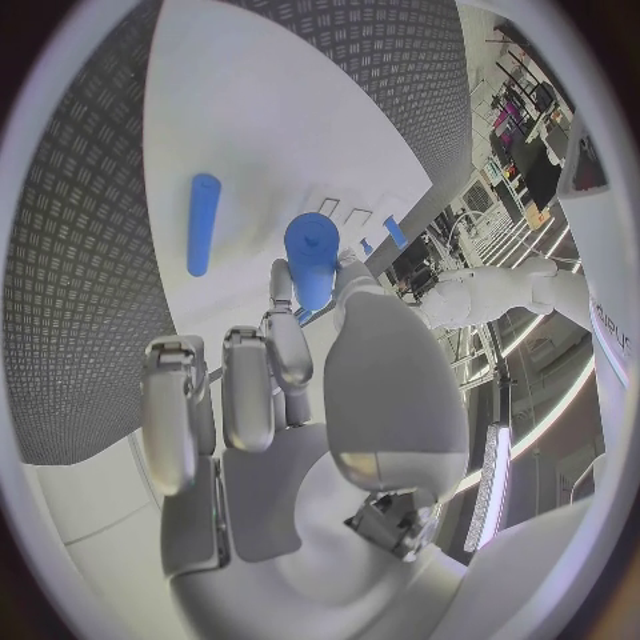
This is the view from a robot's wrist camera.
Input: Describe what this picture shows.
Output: A grey robot hand holds a blue cylindrical object between its finger and thumb over a white surface with other blue pieces on it.
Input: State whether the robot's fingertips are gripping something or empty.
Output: gripping something
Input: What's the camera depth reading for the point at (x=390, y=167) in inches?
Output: 6.1 inches
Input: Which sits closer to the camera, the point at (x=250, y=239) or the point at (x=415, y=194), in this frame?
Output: The point at (x=250, y=239)
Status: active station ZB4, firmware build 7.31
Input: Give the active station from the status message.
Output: ZB4
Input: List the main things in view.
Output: robot hand, blue objects, white table, another robot arm, patterned surface
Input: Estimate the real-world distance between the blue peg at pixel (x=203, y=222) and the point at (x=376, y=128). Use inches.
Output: 5.3 inches
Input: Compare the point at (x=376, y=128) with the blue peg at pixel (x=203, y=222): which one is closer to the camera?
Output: The blue peg at pixel (x=203, y=222)
